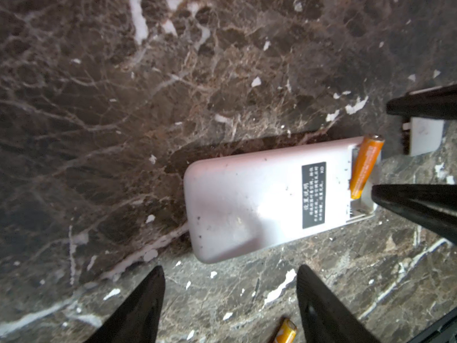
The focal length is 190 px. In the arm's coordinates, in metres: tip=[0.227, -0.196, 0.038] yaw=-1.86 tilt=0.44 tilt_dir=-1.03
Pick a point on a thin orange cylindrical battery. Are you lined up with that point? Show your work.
Thin orange cylindrical battery: at (373, 141)
Going straight down, the gripper lands at: (220, 262)
Error right in the picture ≈ 0.091 m
Error up in the picture ≈ 0.060 m
Picture right, in the arm's axes = (cos(yaw), sin(yaw)) = (cos(-1.86), sin(-1.86)) = (-0.285, -0.958)
Picture up, in the arm's axes = (-sin(yaw), cos(yaw)) = (0.958, -0.285)
Move = error right × picture right + error up × picture up = 0.091 × (-0.285, -0.958) + 0.060 × (0.958, -0.285) = (0.032, -0.104) m
New position = tip + move = (0.227, -0.196) + (0.032, -0.104) = (0.259, -0.300) m
Length of the move = √(0.032² + (-0.104)²) = 0.109 m
Lined up (within 0.02 m)? 0.109 ≥ 0.02, so no
